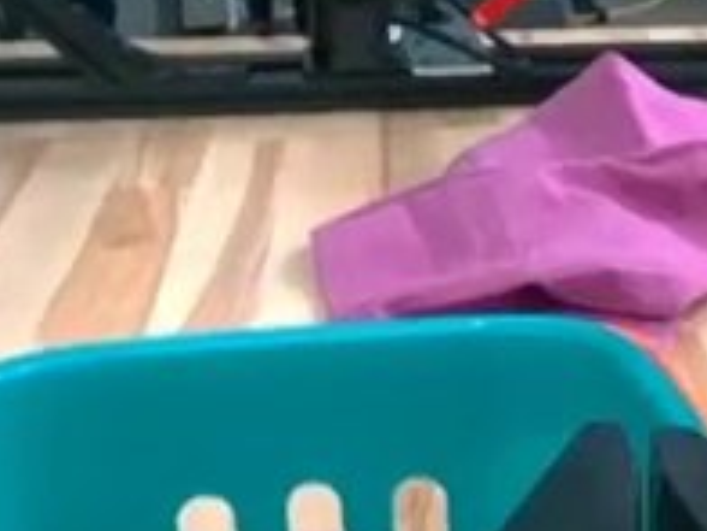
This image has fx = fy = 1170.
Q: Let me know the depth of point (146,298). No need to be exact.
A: It's roughly 52 cm from the lens.
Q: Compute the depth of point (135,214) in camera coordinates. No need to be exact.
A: Maybe 60 cm.
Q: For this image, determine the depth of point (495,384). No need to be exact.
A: It's 29 cm away.
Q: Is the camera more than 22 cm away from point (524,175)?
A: Yes
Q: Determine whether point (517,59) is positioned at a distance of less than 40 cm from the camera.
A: No
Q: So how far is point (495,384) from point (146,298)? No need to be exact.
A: They're about 26 cm apart.
